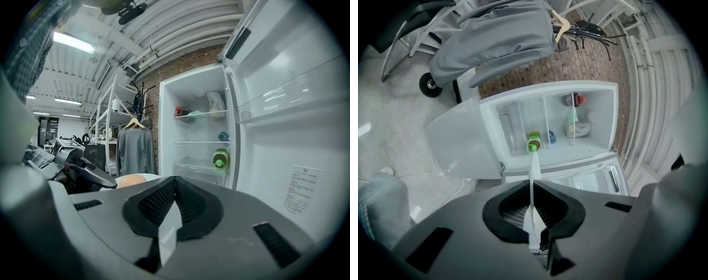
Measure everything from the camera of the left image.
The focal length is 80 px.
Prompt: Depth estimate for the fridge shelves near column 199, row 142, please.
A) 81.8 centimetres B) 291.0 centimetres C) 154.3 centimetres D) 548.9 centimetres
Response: A)

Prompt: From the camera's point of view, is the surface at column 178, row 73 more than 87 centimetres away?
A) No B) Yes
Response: B)

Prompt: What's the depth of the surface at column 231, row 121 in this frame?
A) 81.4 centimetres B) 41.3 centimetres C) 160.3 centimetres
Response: B)

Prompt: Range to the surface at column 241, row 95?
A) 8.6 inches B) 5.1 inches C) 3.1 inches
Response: A)

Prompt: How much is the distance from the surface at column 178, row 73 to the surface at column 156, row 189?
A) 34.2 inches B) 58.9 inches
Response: B)

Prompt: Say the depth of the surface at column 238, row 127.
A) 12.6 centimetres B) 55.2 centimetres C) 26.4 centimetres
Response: C)

